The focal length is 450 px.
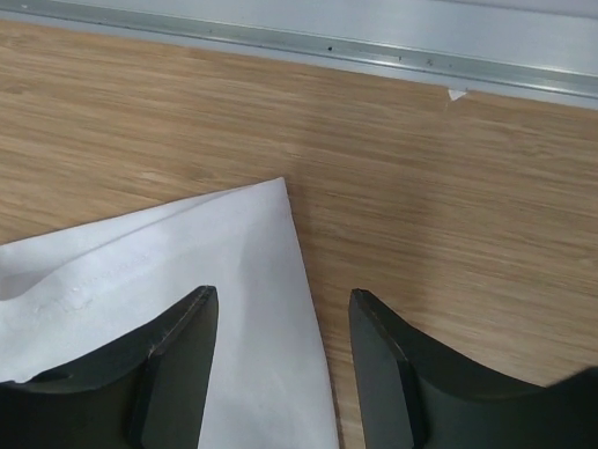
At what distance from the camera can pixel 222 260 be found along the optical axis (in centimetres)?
18.6

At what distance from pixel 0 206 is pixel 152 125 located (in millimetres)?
86

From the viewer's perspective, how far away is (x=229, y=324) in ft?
0.608

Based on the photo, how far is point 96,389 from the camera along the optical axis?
2.40 inches

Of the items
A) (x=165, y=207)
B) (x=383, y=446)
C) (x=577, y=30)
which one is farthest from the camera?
(x=165, y=207)

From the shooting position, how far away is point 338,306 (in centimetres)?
17.7

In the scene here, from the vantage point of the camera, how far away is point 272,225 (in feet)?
0.598

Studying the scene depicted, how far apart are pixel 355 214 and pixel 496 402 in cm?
13.3

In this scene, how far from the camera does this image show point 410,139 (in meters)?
0.173

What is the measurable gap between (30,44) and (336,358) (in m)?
0.196

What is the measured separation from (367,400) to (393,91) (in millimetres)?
113

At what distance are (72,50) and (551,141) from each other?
0.662ft

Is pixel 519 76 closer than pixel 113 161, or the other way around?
pixel 519 76

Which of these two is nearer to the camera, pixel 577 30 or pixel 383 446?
pixel 383 446

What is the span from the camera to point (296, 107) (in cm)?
18.2

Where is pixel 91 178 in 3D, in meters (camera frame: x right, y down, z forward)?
(-0.092, -0.020, 0.200)

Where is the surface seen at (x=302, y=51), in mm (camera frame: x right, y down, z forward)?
(1, -69, 185)

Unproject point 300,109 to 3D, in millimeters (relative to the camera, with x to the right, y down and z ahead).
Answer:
(0, -45, 182)

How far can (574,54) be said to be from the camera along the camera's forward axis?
163 millimetres

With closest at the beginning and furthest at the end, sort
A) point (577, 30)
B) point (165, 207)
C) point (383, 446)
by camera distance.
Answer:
point (383, 446) → point (577, 30) → point (165, 207)

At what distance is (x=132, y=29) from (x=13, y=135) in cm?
7.5

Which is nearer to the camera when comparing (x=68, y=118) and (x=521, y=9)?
(x=521, y=9)

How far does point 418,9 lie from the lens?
17.3 cm
